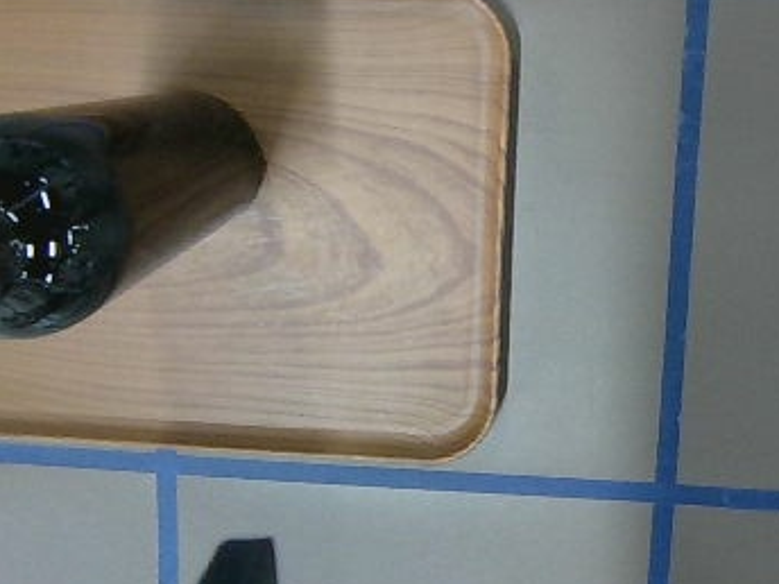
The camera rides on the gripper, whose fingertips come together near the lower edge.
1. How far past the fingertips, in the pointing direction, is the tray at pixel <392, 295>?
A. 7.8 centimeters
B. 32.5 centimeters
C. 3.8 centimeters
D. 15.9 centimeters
B. 32.5 centimeters
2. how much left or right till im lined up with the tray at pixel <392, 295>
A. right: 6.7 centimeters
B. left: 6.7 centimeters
B. left: 6.7 centimeters
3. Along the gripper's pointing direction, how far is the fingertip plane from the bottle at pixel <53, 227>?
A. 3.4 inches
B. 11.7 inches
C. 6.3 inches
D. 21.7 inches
C. 6.3 inches
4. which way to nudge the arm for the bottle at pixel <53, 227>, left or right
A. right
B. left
B. left
